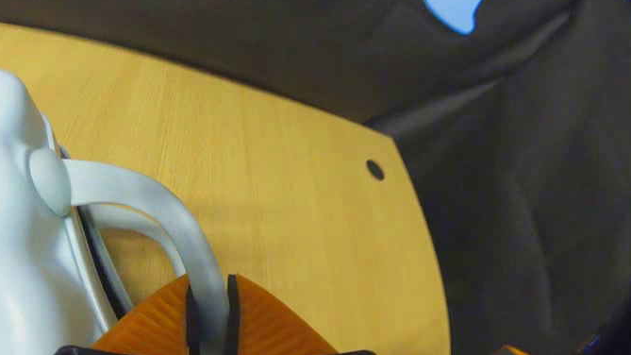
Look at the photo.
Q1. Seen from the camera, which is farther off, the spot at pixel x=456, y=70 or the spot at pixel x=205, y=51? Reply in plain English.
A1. The spot at pixel x=456, y=70, I'd say.

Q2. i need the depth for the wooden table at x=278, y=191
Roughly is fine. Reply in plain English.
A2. The camera is 19 inches from the wooden table at x=278, y=191.

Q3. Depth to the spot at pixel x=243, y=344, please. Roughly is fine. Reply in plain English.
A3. Roughly 3 inches.

